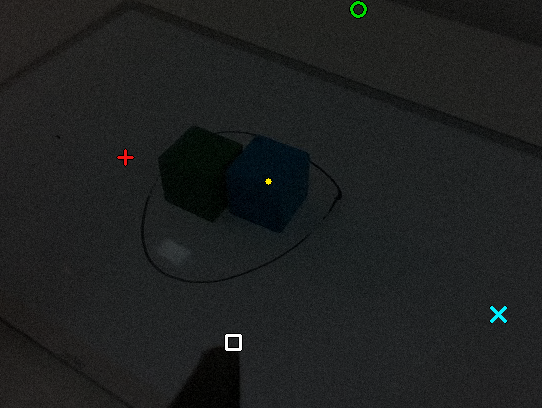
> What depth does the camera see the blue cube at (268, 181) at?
46.1 centimeters
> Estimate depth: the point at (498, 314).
44.7 centimeters
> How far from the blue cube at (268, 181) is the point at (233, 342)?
12.2 centimeters
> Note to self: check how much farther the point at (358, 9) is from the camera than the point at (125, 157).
19.1 centimeters
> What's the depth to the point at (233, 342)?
42.7 centimeters
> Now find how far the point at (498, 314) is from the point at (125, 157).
34.3 centimeters
